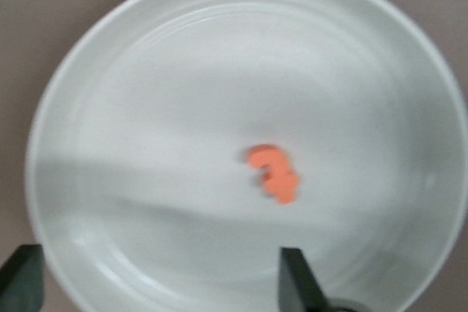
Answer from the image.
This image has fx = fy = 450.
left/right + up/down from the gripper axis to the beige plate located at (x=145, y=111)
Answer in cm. left by 1.1, then up by 4.9
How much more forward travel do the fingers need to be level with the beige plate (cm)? 5.1
